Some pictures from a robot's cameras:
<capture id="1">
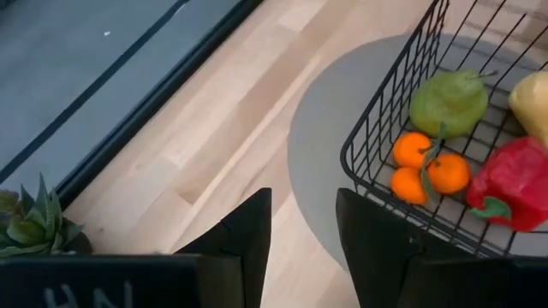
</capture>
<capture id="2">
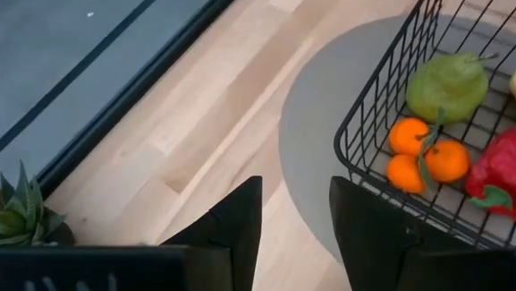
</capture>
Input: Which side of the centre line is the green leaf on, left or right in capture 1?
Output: left
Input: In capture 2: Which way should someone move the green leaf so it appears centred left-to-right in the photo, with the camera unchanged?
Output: right
